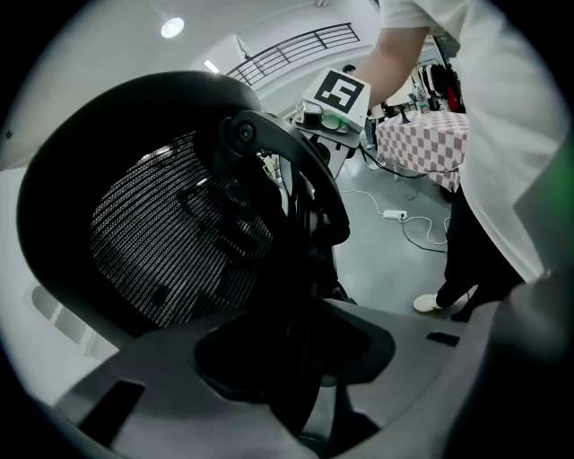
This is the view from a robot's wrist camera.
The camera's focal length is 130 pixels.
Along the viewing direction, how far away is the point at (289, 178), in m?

0.210 m

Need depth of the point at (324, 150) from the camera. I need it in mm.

197 mm

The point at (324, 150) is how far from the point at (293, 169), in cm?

6.0 cm

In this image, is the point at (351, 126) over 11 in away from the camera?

no

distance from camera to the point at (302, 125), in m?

0.188 m

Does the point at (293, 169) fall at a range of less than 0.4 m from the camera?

yes

